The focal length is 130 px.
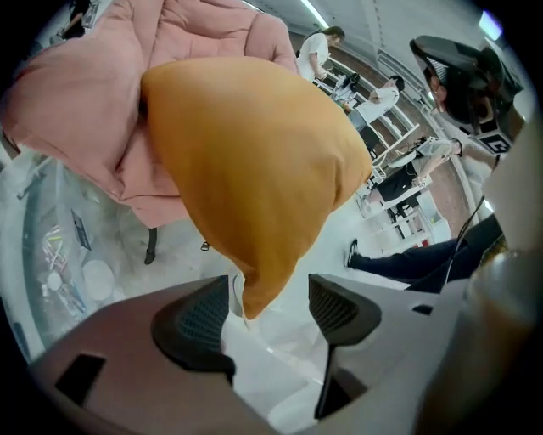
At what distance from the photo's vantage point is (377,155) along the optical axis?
269.8 cm

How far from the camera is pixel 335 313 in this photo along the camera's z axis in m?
0.054

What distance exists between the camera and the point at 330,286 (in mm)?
62

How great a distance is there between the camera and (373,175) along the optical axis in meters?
2.667

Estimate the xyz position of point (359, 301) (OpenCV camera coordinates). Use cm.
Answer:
(3.7, 3.6, 4.1)

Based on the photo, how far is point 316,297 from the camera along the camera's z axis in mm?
75

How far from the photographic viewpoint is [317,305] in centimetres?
7.2

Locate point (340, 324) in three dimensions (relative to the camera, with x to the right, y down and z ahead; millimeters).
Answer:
(36, 56, 49)

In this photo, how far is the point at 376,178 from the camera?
264.3cm

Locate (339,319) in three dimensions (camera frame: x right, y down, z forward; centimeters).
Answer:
(3.6, 5.3, 5.1)

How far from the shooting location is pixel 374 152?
2535 millimetres

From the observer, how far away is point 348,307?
45 millimetres
